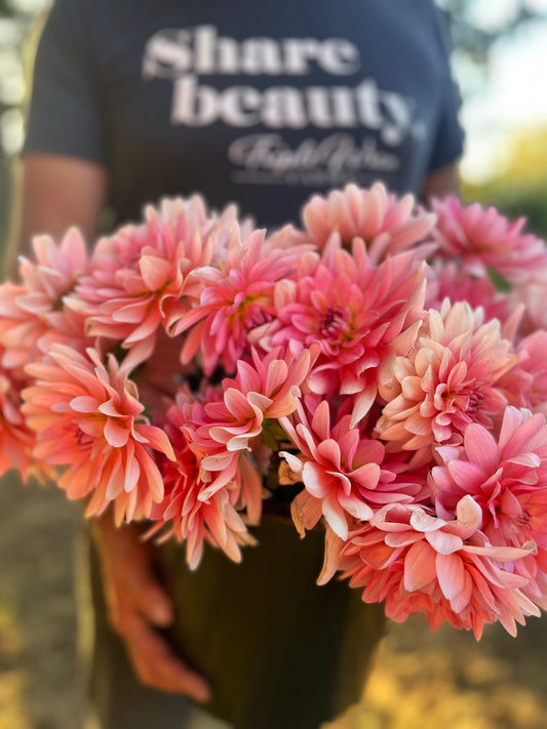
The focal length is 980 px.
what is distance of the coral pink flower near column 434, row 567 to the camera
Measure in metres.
I'd estimate 0.548 metres.
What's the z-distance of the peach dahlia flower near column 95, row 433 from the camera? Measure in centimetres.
59.3 centimetres, roughly.
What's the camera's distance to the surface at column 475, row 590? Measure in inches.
About 21.7 inches from the camera.
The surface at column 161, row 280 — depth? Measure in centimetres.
It's about 60.8 centimetres away.
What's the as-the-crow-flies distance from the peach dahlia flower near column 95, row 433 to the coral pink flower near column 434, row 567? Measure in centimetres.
About 21.5 centimetres apart.
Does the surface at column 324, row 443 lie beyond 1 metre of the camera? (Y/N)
N
